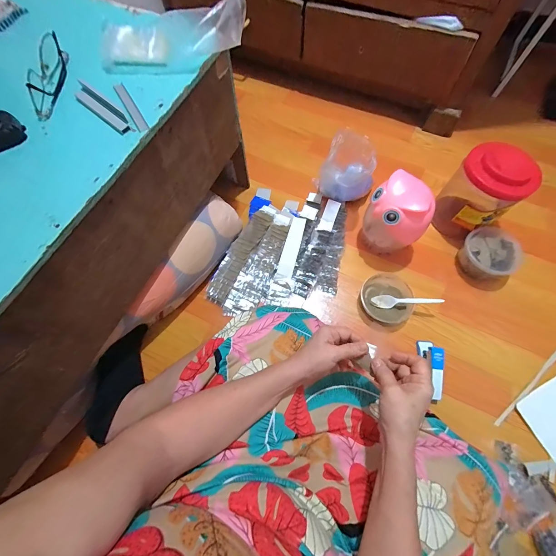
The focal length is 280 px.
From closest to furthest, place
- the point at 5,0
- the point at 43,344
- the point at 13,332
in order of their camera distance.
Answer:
the point at 13,332
the point at 43,344
the point at 5,0

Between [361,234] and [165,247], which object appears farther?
[361,234]

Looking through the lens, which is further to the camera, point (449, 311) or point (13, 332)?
point (449, 311)

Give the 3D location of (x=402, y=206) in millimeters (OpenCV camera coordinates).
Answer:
(240, -137, 537)

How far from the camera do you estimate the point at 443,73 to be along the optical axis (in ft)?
2.32

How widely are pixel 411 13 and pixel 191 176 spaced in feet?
2.13

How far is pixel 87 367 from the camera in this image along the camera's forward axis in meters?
0.45

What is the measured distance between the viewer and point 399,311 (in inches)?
24.19

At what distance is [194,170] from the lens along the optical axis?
51.2 cm

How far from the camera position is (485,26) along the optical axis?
1.981ft

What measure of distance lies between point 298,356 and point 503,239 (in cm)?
55.9

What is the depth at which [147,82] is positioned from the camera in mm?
404

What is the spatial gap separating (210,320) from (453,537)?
21.25 inches

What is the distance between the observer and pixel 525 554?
0.46 metres

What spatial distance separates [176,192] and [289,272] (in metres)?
0.29

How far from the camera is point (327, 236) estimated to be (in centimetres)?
68.1

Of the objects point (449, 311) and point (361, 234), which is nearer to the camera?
point (449, 311)

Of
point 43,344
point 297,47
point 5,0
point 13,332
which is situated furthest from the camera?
point 297,47

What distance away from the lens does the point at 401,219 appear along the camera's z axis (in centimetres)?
54.5

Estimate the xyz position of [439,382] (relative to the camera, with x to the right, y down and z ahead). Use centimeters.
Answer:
(30.8, 20.0, 53.1)

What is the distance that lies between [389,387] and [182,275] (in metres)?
0.42

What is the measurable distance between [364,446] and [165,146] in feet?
1.83

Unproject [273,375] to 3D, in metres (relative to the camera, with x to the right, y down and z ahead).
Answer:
(-0.007, 0.140, 0.398)
